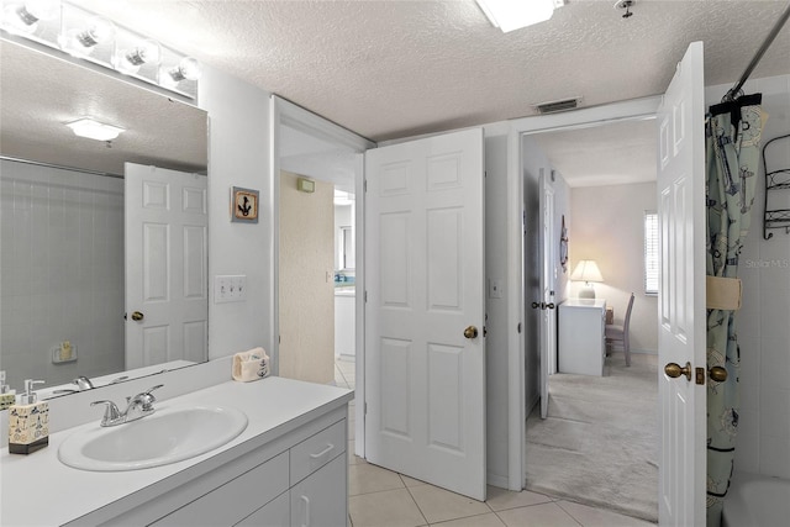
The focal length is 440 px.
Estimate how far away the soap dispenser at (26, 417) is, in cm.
117.5
